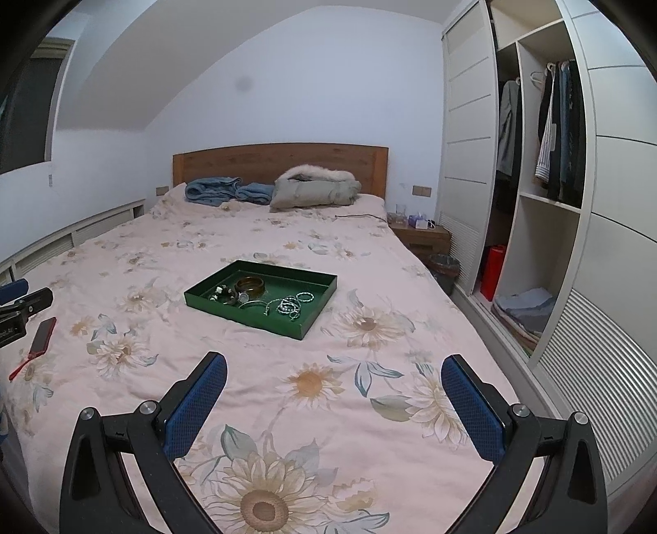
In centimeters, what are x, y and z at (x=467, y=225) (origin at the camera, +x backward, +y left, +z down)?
(-151.2, -89.6, -36.5)

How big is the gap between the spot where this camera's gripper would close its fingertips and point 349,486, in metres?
0.201

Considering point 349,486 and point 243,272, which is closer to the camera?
point 349,486

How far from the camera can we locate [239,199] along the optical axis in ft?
5.260

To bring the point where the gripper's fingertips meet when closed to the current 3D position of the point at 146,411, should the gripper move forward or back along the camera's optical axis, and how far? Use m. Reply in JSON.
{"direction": "back", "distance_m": 0.073}

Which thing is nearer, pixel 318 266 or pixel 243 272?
pixel 243 272

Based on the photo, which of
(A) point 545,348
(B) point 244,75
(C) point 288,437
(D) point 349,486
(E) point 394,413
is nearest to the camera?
(D) point 349,486

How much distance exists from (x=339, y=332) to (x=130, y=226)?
61.79 inches

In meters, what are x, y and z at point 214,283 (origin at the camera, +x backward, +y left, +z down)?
(-0.602, 0.308, 0.009)

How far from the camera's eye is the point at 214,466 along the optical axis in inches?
8.17

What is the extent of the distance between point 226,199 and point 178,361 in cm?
151.4

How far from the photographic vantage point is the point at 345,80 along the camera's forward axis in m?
1.575

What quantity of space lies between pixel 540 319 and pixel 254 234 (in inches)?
58.98

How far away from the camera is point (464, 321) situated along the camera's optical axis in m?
0.518

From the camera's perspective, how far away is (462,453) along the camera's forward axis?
224 millimetres

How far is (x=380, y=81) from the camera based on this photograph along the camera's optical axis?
1.573 m

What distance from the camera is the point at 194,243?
911 mm

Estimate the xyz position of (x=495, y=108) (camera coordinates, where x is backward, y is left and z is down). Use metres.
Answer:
(-0.998, -0.936, -1.000)

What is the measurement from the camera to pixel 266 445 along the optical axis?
245 mm

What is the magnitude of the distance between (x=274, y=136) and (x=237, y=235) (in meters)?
1.215

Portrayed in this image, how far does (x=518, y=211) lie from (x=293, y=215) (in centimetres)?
129.4

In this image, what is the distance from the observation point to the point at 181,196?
1.583m

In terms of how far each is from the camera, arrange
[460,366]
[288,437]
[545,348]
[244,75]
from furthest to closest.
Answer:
[244,75], [545,348], [288,437], [460,366]

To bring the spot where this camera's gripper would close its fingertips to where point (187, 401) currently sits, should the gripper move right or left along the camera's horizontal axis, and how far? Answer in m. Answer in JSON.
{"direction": "left", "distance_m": 0.051}

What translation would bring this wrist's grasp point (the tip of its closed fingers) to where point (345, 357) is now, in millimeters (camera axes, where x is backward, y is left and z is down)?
(-264, -17, 88)

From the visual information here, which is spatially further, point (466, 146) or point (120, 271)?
point (466, 146)

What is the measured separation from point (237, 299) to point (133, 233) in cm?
114.0
